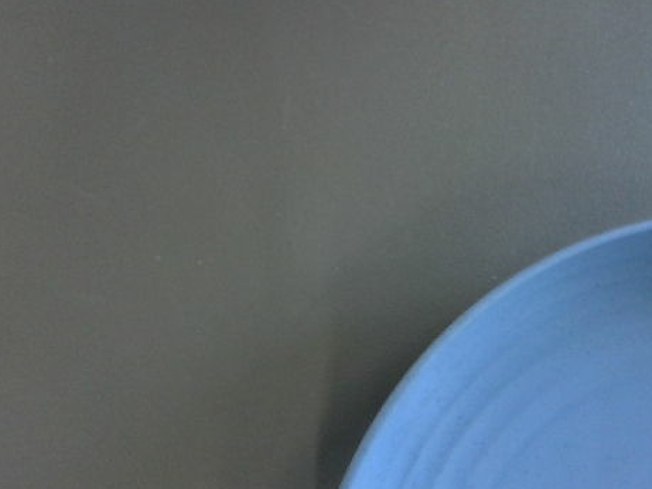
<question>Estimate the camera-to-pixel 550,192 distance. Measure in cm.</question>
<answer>19.5 centimeters</answer>
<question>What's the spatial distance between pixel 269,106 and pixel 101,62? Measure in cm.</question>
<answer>4.8 centimeters</answer>
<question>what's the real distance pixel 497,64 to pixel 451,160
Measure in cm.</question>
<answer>3.3 centimeters</answer>
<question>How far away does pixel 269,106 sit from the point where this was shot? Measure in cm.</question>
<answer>19.0 centimeters</answer>
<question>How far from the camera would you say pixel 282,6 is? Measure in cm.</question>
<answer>19.2 centimeters</answer>
